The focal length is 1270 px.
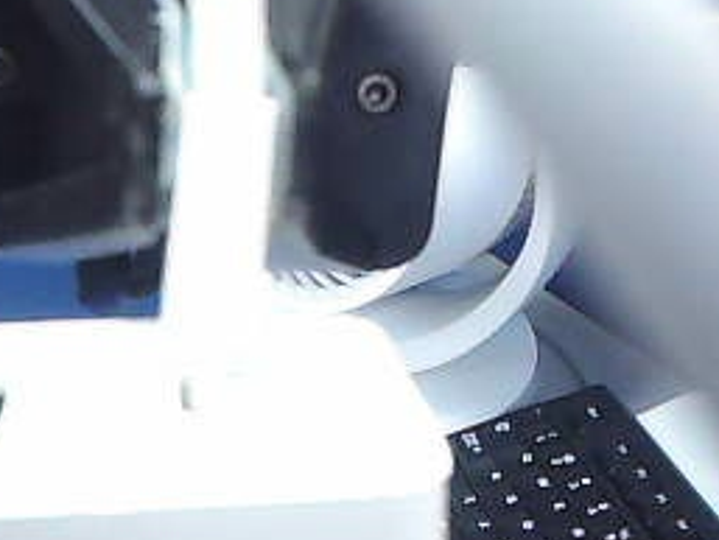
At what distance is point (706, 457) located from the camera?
739 mm

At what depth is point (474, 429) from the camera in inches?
28.25

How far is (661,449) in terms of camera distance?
68.3 centimetres

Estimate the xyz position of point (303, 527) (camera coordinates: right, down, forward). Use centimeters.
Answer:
(-0.4, 1.6, 8.0)

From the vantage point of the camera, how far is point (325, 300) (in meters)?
0.71

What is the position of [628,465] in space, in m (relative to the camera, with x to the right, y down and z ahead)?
(0.136, 0.099, 0.677)

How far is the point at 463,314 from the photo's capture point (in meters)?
0.77

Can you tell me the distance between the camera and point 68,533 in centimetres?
7.7

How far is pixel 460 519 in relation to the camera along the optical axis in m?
0.67

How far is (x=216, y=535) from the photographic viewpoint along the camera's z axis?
79mm

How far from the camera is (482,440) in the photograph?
0.71 m

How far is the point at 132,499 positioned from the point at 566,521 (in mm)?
599

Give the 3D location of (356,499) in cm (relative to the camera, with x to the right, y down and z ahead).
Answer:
(0.0, 1.4, 8.0)

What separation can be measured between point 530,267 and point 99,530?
672 mm
